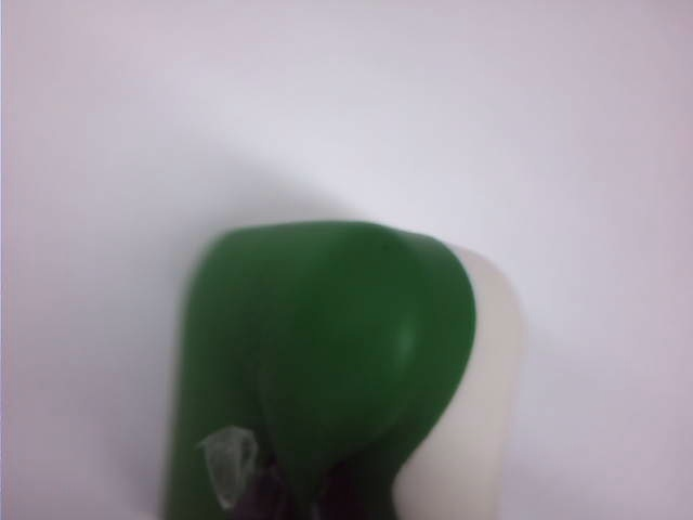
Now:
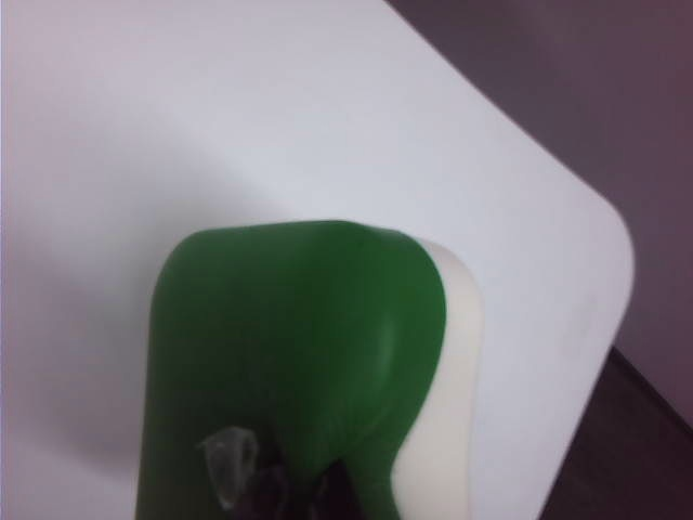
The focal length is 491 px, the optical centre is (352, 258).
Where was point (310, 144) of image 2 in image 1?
[414, 45]
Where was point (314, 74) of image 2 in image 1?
out of view
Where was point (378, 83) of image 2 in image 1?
out of view
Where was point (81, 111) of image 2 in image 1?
[153, 30]
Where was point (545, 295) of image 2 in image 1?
out of view
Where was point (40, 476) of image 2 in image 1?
[129, 430]
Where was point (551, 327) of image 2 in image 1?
out of view
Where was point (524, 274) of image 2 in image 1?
out of view
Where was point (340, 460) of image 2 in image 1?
on the gripper
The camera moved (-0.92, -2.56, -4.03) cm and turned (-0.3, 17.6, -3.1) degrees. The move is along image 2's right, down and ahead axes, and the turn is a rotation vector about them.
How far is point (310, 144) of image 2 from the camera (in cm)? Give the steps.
In image 1: (414, 45)
Lens distortion: small
Without the rotation = (414, 45) rotated by (0.3, -17.6, 3.1) degrees = (274, 40)
Shift in y = 40 - 144 = -104 px
Pixels from centre = 40 - 258 = -218 px
Depth = (focal length * move down - pixels from centre * move ahead) / shift = (491 * (-2.56) - (-218) * (-4.03)) / (-104) = (-1256.96 - 878.54) / (-104) = -2135.5 / (-104) = 20.5 cm
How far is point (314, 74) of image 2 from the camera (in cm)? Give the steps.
In image 1: out of view, so can't triangulate
Depth by eye: about 20.7 cm
